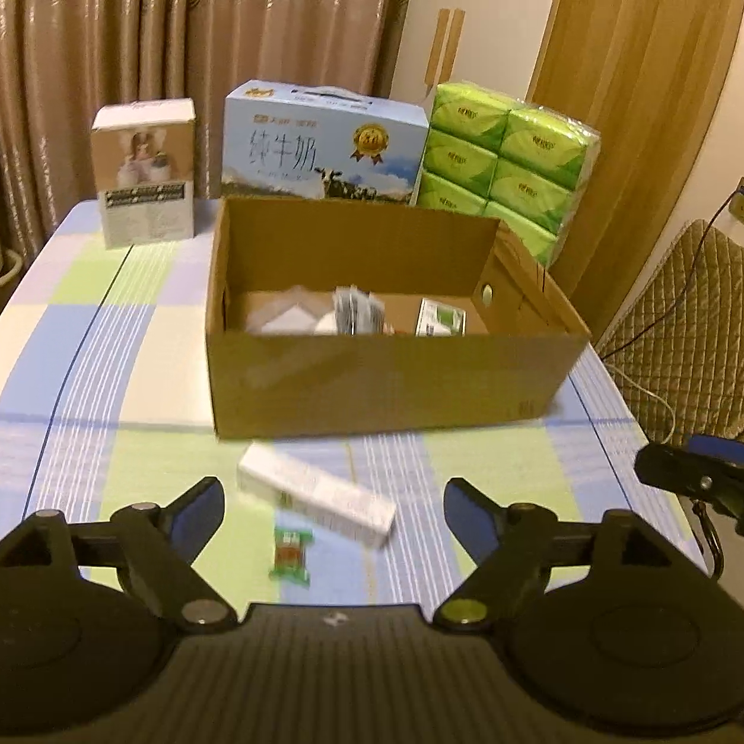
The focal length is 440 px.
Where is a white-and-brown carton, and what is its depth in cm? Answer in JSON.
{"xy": [146, 172], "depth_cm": 49.0}
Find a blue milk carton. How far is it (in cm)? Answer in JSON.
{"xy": [327, 152], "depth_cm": 53.9}
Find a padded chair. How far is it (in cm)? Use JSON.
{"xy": [703, 321], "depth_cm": 67.4}
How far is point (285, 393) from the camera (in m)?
0.344
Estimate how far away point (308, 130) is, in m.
0.517
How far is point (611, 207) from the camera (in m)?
0.760
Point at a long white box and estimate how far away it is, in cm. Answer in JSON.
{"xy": [318, 496], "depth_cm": 32.1}
